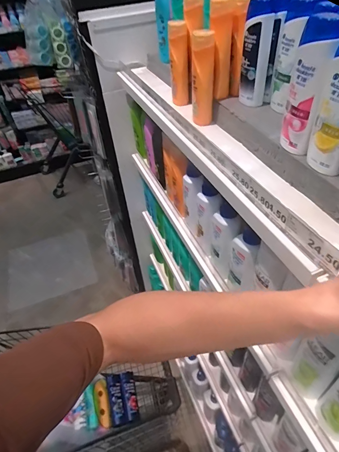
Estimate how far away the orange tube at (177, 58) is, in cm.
64.9
